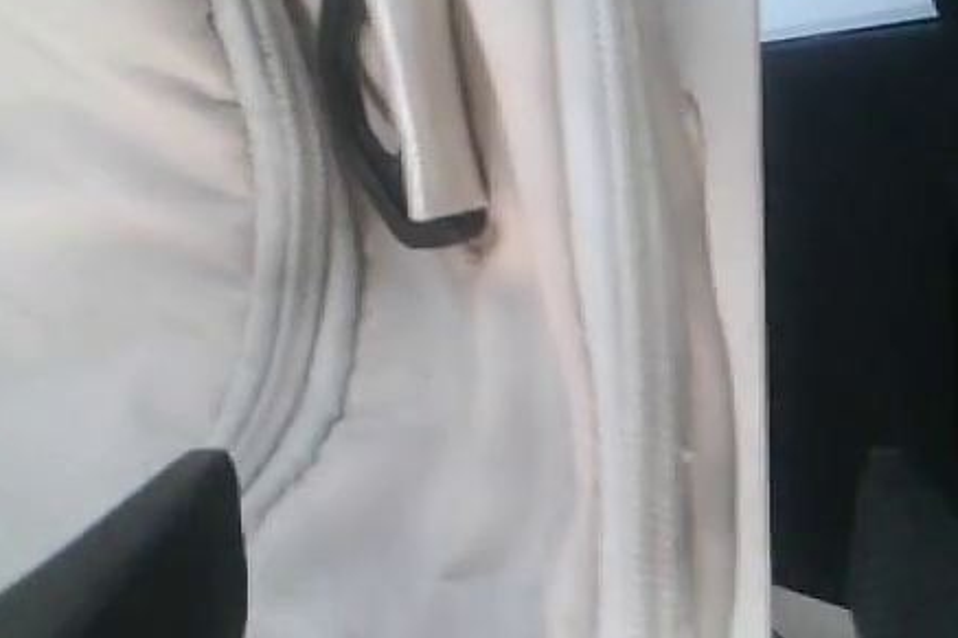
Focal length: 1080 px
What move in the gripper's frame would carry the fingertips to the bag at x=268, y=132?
4.3 cm left, then 2.8 cm up, then 6.2 cm forward

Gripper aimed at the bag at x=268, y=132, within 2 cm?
no

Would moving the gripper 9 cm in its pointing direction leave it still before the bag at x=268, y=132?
no

